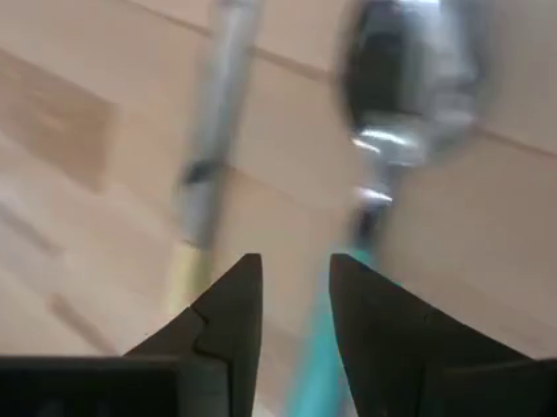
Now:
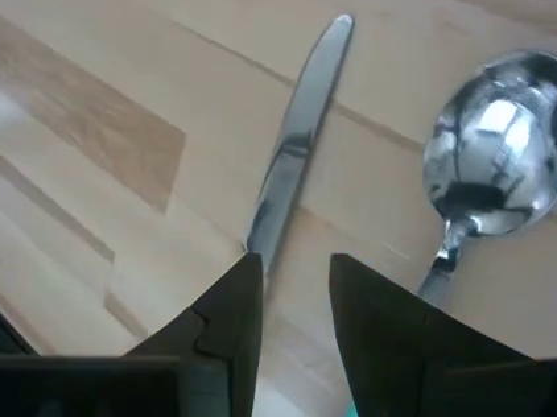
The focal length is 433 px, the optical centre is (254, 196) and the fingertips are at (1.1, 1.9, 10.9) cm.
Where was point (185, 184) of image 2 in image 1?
[118, 159]
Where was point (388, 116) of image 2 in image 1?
[305, 52]
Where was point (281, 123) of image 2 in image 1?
[202, 77]
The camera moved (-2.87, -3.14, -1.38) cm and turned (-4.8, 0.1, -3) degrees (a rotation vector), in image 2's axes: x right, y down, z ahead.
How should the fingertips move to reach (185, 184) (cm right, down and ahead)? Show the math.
In image 1: (118, 159)
Lens distortion: small
Corrected for the turn = (118, 159) rotated by (4.8, -0.1, 3) degrees = (119, 115)
Disparity in y = 115 - 184 = -69 px
Pixels from centre = 115 - 196 = -81 px
Depth = (focal length * move down - pixels from centre * move ahead) / disparity = (433 * (-3.14) - (-81) * (-1.38)) / (-69) = (-1359.62 - 111.78) / (-69) = -1471.4 / (-69) = 21.3 cm
Right of the camera = (x - centre x) * depth / focal length = (185 - 254) * 21.3 / 433 = -3.4 cm
Down from the camera = (y - centre y) * depth / focal length = (184 - 196) * 21.3 / 433 = -0.6 cm
Offset = (right, down, depth) - fingertips = (-3.4, -0.6, 21.3) - (1.1, 1.9, 10.9) = (-4.5, -2.5, 10.4) cm
Would closing now pinch that exact spot? no
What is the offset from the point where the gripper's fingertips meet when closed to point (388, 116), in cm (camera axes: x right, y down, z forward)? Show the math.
In image 1: (305, 52)
Lens distortion: small
Corrected for the turn = (305, 52) rotated by (4.8, -0.1, 3) degrees = (315, 13)
Disparity in y = 13 - 116 = -103 px
Pixels from centre = 13 - 196 = -183 px
Depth = (focal length * move down - pixels from centre * move ahead) / disparity = (433 * (-3.14) - (-183) * (-1.38)) / (-103) = (-1359.62 - 252.54) / (-103) = -1612.16 / (-103) = 15.7 cm
Right of the camera = (x - centre x) * depth / focal length = (388 - 254) * 15.7 / 433 = 4.9 cm
Down from the camera = (y - centre y) * depth / focal length = (116 - 196) * 15.7 / 433 = -2.9 cm
Offset = (right, down, depth) - fingertips = (4.9, -2.9, 15.7) - (1.1, 1.9, 10.9) = (3.8, -4.8, 4.8) cm
Would closing now pinch that exact spot? no
